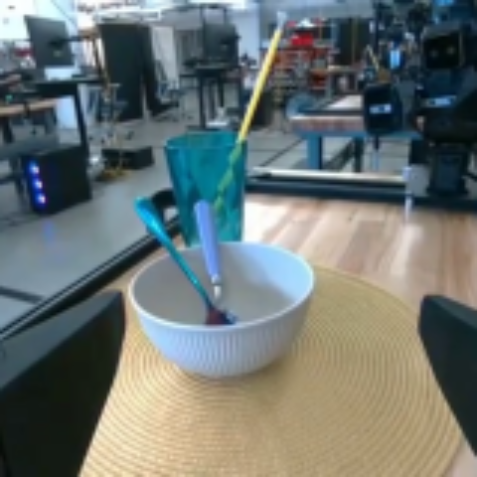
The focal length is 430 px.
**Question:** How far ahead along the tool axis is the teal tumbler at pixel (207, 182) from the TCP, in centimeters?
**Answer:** 36.5 cm

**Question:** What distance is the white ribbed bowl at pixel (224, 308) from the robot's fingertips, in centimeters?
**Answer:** 30.2 cm

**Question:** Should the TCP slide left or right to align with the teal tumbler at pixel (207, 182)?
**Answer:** left

